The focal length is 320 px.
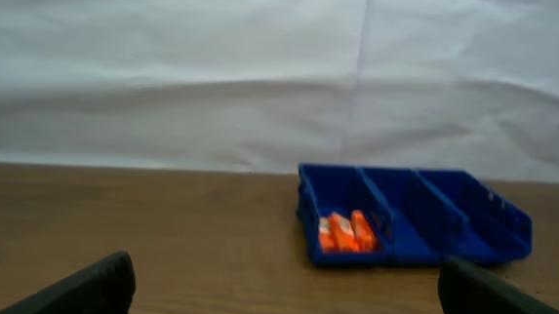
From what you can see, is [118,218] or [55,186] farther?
[55,186]

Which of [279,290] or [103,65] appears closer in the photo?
[279,290]

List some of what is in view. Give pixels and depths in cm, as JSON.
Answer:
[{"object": "white backdrop", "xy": [266, 69], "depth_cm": 59.2}, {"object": "tray", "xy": [482, 229], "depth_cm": 47.2}, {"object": "orange candies", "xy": [345, 231], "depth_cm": 42.8}]

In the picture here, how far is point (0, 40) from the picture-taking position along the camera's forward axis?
54.7 centimetres

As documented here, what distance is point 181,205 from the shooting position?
1.685 feet

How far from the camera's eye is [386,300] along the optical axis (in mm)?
363

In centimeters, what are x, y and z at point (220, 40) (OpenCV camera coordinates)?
(-10.6, -21.1, 57.1)

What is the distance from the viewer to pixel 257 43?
1.890 ft

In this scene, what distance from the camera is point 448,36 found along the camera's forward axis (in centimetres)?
60.2

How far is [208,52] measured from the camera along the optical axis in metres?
0.576

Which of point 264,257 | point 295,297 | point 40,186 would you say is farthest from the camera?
point 40,186

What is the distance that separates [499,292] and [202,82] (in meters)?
0.581

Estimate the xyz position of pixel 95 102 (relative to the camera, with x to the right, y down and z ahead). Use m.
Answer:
(-0.343, -0.101, 0.586)

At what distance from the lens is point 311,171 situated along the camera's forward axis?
51.2 centimetres

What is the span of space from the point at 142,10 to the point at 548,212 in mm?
852

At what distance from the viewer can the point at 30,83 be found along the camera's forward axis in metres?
0.567

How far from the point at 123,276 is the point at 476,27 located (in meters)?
0.721

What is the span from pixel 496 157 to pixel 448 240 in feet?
1.328
